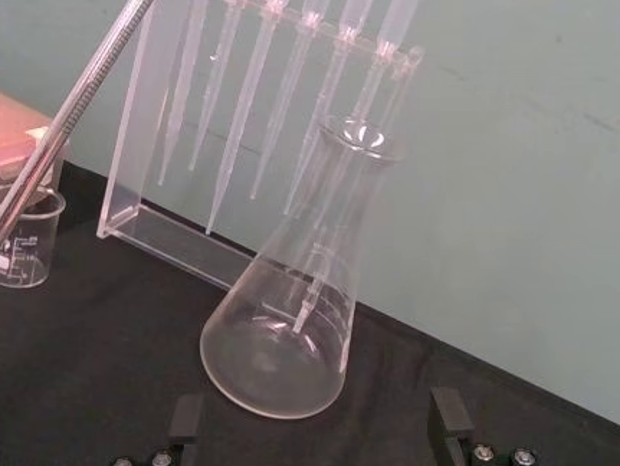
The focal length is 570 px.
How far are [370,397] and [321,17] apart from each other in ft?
0.740

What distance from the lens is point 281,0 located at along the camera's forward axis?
1.057ft

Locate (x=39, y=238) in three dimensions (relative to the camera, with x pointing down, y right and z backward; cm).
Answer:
(0.3, -15.2, -31.1)

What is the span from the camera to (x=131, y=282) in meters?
0.354

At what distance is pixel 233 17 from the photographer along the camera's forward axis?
328 mm

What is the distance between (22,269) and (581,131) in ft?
1.718

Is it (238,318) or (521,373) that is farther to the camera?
(521,373)

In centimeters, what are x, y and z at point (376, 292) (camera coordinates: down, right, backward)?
(7.3, 8.0, -70.5)

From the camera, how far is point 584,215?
1.980 feet

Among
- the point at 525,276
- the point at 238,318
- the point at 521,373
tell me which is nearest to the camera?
the point at 238,318

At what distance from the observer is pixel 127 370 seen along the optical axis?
294 millimetres

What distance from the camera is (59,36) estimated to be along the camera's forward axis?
0.710 metres

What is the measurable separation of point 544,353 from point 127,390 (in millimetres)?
533

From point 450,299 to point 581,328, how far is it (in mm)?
144

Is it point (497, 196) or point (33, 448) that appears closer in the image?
point (33, 448)

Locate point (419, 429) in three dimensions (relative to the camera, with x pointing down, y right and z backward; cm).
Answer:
(11.4, 6.3, -33.4)

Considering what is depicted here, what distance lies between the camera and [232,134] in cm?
35.9

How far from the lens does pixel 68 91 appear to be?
73.4cm

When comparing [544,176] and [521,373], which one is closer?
[544,176]

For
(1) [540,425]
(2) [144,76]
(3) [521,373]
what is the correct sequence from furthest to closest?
(3) [521,373] → (1) [540,425] → (2) [144,76]

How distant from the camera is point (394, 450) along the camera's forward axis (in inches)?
12.33

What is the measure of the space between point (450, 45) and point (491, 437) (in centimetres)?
39.4

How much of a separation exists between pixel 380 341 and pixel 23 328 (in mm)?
224
